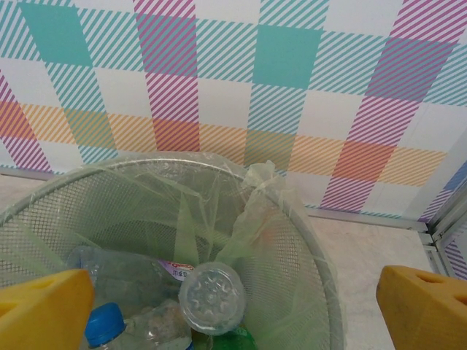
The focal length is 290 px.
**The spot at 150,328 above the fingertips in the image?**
No.

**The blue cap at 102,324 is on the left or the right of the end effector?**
The answer is left.

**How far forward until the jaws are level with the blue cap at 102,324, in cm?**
That'd be 8.6 cm.

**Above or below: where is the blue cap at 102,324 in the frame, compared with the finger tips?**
The blue cap at 102,324 appears below the finger tips in the frame.

